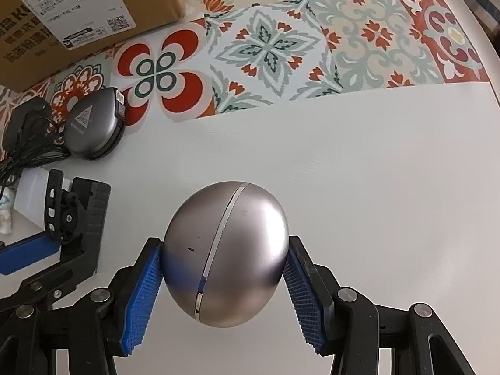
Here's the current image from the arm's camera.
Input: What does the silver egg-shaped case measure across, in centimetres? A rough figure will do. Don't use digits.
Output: five centimetres
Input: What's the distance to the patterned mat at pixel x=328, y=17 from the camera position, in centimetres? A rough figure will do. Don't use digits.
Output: eighteen centimetres
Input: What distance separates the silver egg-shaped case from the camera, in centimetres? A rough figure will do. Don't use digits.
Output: ten centimetres
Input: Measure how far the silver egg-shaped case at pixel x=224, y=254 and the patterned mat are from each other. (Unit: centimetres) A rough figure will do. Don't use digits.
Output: twenty centimetres
